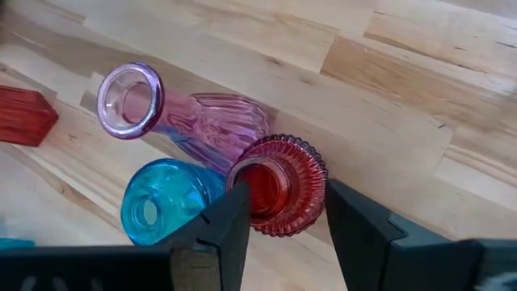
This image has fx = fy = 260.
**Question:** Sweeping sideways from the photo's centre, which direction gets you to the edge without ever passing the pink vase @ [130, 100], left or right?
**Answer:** right

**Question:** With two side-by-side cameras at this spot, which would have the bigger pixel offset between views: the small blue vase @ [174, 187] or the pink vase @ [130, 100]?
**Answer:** the pink vase

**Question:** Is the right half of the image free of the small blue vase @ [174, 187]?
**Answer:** yes

